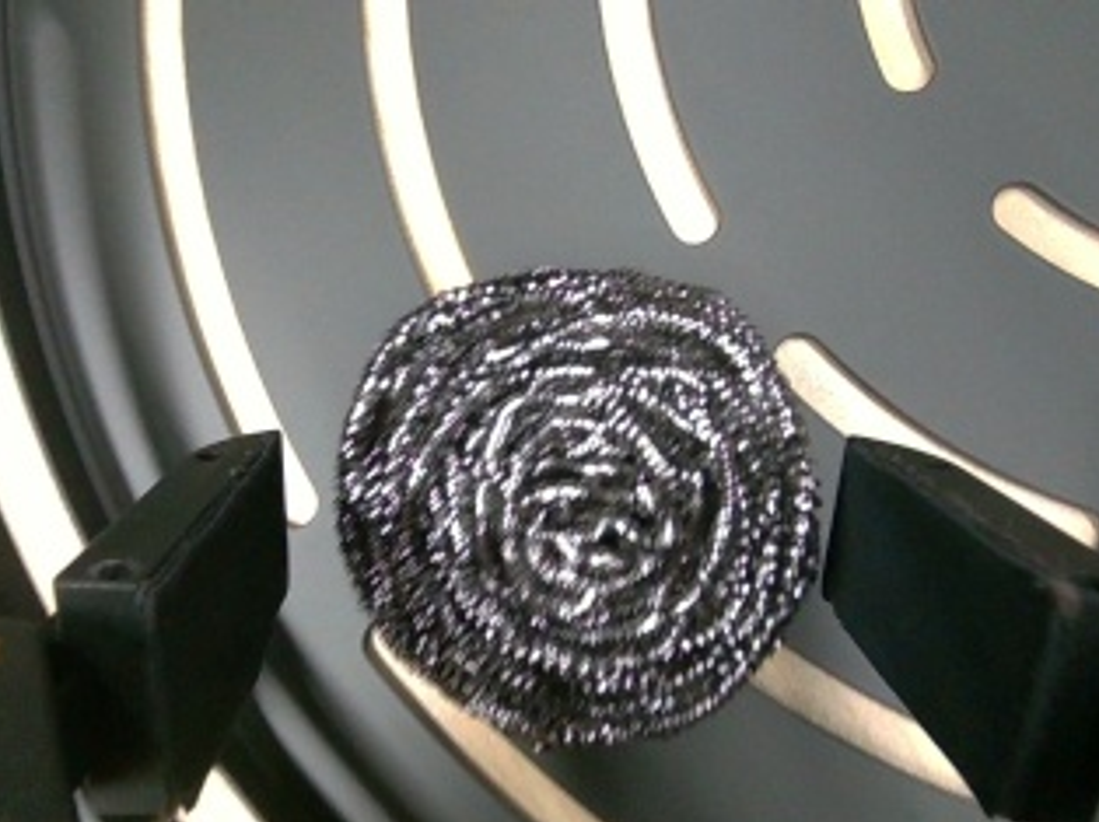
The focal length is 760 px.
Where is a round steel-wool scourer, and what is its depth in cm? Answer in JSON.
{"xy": [579, 491], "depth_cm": 8.8}
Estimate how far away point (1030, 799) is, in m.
0.064
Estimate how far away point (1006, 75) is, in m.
0.119
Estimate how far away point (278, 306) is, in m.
0.132
